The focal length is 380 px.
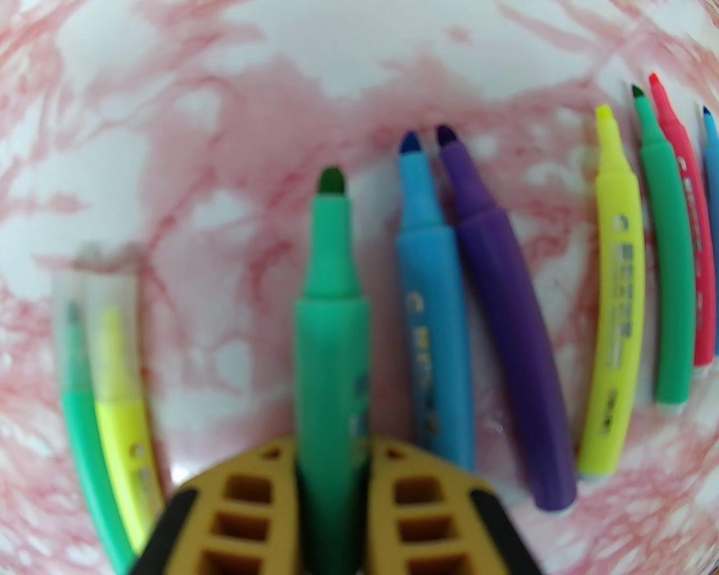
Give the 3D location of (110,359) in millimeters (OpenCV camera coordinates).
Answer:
(-63, 24, 88)

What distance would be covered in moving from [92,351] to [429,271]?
95 mm

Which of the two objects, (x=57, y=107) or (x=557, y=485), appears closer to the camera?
(x=557, y=485)

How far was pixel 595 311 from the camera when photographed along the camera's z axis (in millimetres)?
94

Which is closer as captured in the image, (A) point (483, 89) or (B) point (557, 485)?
(B) point (557, 485)

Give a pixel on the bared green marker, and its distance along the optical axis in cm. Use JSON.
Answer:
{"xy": [331, 315], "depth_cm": 6.6}

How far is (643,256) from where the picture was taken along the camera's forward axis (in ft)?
0.266

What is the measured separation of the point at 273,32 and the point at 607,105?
0.393 feet

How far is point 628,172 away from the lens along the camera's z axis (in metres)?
0.083

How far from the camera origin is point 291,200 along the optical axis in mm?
98

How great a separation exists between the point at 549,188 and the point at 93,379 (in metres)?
0.145

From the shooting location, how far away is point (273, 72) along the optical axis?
10.0 centimetres

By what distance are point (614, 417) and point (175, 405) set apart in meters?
0.129

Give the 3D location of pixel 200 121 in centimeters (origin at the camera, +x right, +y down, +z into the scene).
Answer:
(-4.0, -4.5, 10.0)

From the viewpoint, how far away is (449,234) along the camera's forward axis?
0.274 feet

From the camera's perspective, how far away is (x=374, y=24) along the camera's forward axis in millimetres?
100

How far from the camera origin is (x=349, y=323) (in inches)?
2.62
